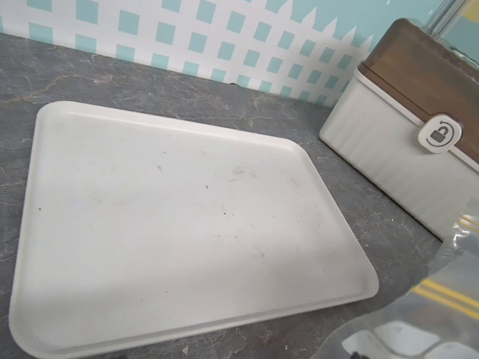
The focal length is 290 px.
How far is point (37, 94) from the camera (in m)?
0.341
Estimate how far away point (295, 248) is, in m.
0.356
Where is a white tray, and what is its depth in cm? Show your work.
Location: (186, 231)
Edges: (21, 225), (375, 274)
Span in pixels = √((375 - 21)² + (274 - 225)²) = 357 px
Real span ≈ 38.9 cm
Distance from the camera = focal length · real span / span in pixels = 290 · 38.9 / 357 = 31.6 cm
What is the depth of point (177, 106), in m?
0.445
